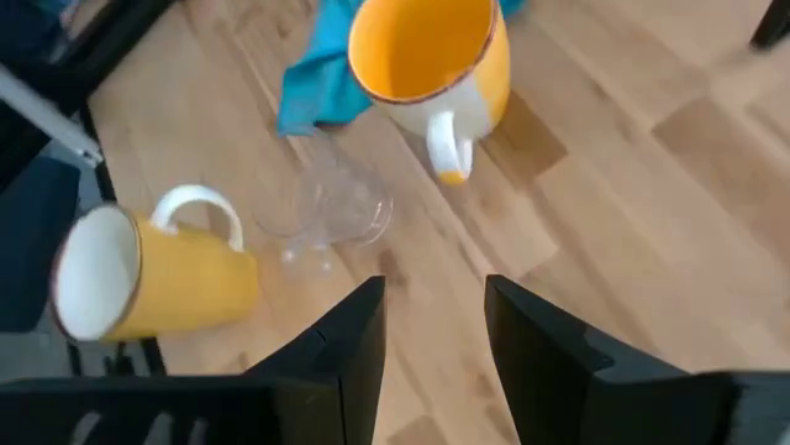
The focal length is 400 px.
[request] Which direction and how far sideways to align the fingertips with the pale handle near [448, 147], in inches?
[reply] right 0.5 inches
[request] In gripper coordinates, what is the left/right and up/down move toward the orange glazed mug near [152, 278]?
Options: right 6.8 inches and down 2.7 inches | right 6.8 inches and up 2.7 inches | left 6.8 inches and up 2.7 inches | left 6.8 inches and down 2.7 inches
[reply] left 6.8 inches and down 2.7 inches
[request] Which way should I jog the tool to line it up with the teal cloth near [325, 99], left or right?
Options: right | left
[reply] left
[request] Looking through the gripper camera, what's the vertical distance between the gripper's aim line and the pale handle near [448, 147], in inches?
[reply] up 0.7 inches
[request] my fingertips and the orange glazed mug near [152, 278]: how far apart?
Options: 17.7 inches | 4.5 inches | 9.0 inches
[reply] 9.0 inches
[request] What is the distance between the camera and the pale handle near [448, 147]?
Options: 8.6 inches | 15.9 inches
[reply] 8.6 inches
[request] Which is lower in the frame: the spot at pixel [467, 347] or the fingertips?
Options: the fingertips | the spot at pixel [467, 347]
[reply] the spot at pixel [467, 347]
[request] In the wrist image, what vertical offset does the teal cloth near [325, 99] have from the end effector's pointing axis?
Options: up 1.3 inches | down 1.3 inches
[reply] up 1.3 inches
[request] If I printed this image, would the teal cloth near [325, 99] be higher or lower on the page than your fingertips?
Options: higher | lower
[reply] higher
